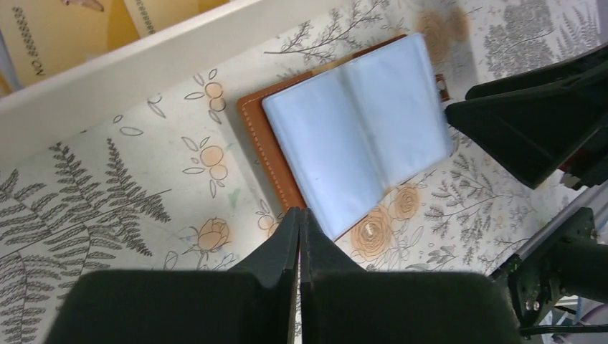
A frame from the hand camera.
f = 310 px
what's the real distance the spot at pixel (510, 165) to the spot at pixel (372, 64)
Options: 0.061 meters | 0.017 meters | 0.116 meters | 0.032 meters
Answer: 0.116 meters
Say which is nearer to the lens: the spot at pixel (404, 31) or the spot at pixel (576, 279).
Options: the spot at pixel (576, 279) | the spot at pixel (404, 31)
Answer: the spot at pixel (404, 31)
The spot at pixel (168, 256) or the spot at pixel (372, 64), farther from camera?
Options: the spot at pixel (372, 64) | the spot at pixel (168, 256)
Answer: the spot at pixel (372, 64)
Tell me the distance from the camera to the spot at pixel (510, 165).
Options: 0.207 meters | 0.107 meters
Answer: 0.207 meters
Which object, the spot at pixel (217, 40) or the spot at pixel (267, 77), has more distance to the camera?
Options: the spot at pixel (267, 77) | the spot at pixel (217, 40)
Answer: the spot at pixel (267, 77)
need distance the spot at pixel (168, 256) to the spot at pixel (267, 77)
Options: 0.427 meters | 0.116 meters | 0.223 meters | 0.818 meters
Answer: 0.116 meters
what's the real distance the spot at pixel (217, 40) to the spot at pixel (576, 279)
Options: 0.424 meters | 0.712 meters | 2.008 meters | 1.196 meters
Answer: 0.424 meters
